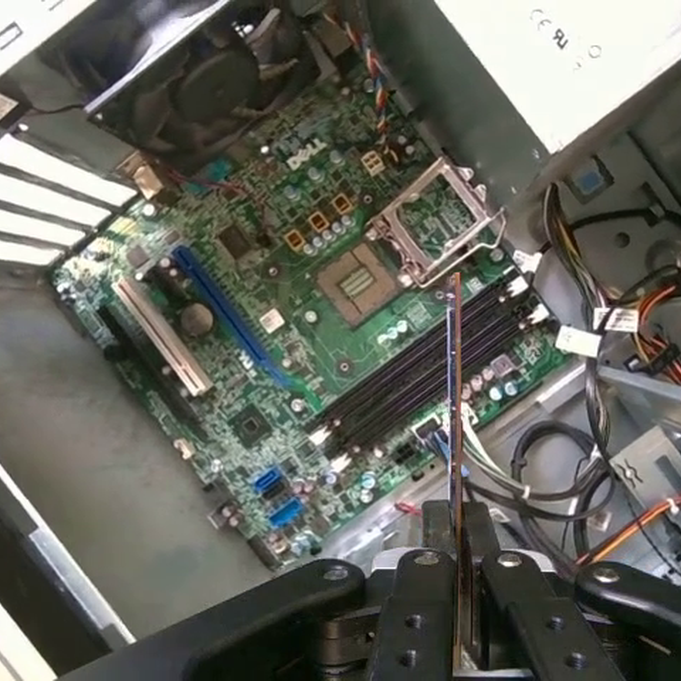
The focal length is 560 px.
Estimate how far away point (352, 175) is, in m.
0.35
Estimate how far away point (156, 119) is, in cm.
24.6
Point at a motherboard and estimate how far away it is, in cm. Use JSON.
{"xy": [266, 304], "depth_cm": 35.6}
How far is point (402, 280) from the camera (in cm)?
35.0
